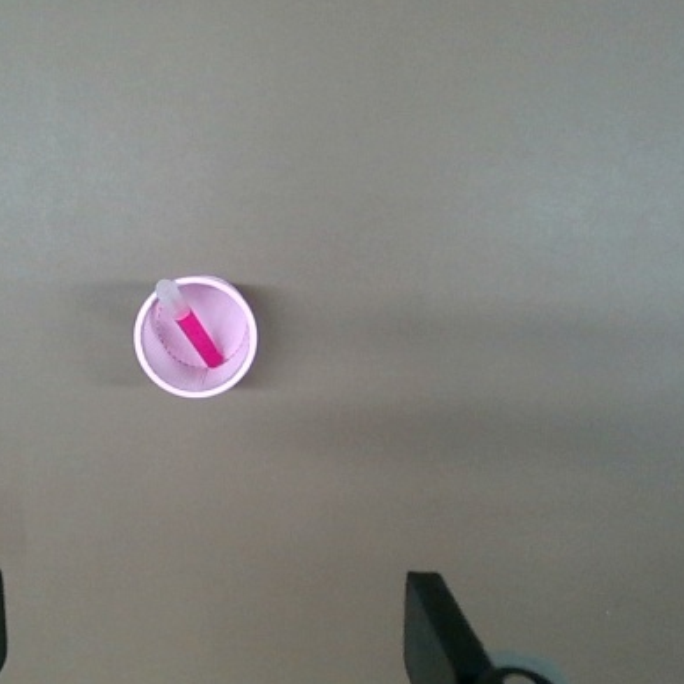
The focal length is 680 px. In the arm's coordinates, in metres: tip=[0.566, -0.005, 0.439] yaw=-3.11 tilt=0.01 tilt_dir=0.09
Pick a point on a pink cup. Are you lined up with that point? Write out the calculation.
Pink cup: pixel (169, 361)
Going straight down, the gripper lands at: (240, 381)
Error right in the picture ~ -0.058 m
Error up in the picture ~ 0.023 m
Picture right, in the arm's axes = (cos(yaw), sin(yaw)) = (cos(-3.11), sin(-3.11)) = (-1.000, -0.032)
Picture up, in the arm's axes = (-sin(yaw), cos(yaw)) = (0.032, -1.000)
Move = error right * picture right + error up * picture up = -0.058 * (-1.000, -0.032) + 0.023 * (0.032, -1.000) = (0.059, -0.021) m
Target = tip + move = (0.566, -0.005) + (0.059, -0.021) = (0.625, -0.026) m
Length of the move = sqrt(0.059**2 + (-0.021)**2) = 0.063 m
Lined up (within 0.02 m)? 0.063 >= 0.02, so no
